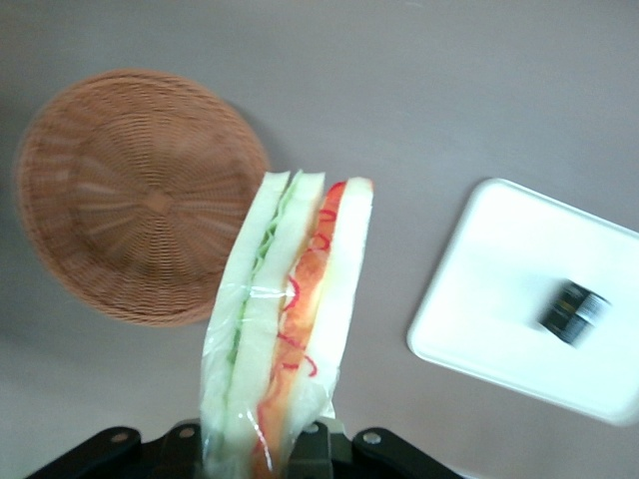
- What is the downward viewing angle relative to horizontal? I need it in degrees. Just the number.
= 77
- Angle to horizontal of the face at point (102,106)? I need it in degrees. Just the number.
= 63
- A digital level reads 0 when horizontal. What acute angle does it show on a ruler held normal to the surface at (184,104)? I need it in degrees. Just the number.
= 28
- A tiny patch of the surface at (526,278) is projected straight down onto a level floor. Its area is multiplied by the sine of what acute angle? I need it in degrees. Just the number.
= 90
